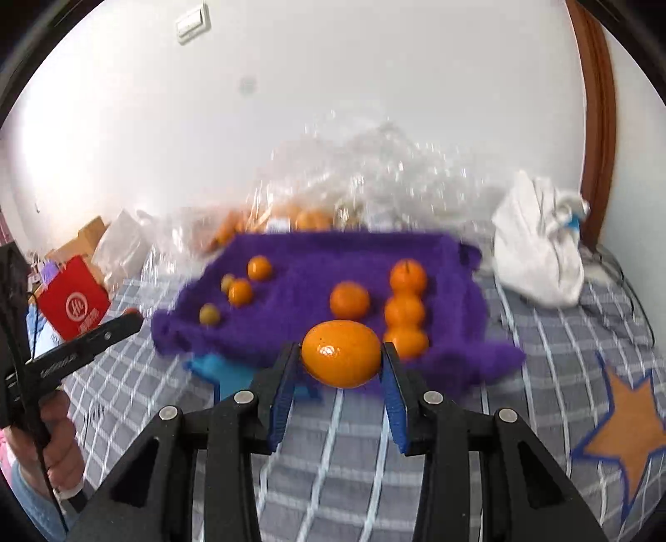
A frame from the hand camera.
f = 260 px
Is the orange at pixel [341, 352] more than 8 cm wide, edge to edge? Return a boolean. false
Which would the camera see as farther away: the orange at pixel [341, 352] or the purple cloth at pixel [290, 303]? the purple cloth
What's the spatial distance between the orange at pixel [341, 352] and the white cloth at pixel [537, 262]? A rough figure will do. 25 cm
